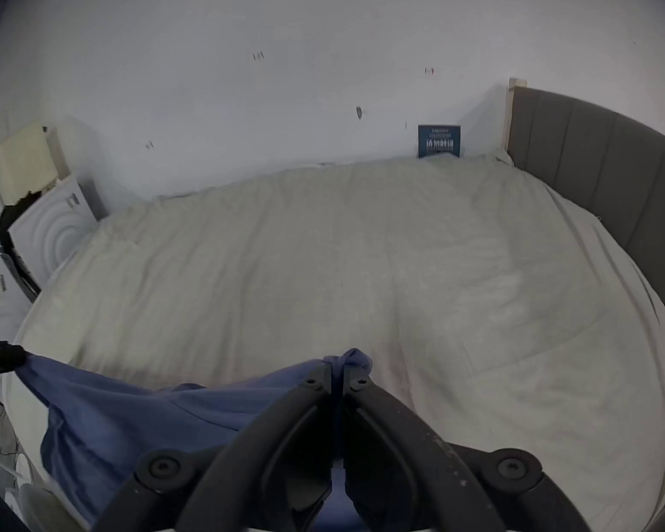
Check if the spot at x=536, y=365 is closer to camera than the spot at x=179, y=140. Answer in JSON.
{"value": true}
Check if the spot at x=181, y=121 is closer to camera than the spot at x=499, y=407. Answer in JSON.
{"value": false}
Check if the spot at x=435, y=356 is closer to camera than the spot at x=536, y=208. Answer in JSON.
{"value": true}
